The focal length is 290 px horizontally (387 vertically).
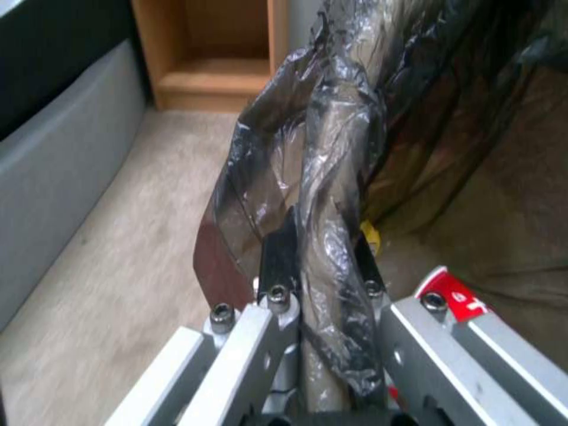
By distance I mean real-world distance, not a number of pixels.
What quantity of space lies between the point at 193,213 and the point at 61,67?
1.094 feet

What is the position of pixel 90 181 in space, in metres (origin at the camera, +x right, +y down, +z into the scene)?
(-0.427, -0.053, 0.639)

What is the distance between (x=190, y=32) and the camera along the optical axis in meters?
1.023

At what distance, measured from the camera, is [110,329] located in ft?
1.548

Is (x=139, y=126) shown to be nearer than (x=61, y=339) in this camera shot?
No

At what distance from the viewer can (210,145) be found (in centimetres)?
81.1

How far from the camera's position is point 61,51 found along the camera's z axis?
571mm

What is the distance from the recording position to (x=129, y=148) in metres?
0.784

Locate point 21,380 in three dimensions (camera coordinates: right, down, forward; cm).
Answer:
(-38.4, 18.3, 42.1)

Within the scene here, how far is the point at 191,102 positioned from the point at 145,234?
42.6cm

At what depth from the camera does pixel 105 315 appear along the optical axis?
1.599 ft

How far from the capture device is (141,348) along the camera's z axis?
453 millimetres

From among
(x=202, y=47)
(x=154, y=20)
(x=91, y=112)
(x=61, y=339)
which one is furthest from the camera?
(x=202, y=47)

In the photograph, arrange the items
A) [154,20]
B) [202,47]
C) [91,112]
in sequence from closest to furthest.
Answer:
[91,112]
[154,20]
[202,47]

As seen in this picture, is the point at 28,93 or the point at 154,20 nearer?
the point at 28,93

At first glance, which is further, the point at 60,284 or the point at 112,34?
the point at 112,34

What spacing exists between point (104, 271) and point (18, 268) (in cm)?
12.5

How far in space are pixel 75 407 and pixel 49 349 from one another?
103 millimetres

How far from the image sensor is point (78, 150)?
600 mm

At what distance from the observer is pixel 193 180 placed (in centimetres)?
71.9

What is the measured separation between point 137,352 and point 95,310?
0.365ft

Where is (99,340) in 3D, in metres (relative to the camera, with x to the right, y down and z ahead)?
(-0.295, 0.152, 0.460)

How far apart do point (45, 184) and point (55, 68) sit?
17.5 centimetres
